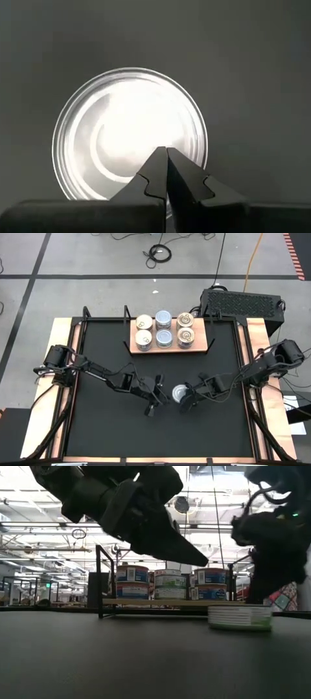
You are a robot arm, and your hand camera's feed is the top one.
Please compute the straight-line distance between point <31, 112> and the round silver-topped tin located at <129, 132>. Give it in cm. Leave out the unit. 8.3
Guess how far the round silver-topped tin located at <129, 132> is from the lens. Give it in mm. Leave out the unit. 132
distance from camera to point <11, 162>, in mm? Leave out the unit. 150
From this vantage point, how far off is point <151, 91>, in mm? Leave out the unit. 136
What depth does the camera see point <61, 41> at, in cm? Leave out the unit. 16.4
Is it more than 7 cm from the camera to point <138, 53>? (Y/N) Y
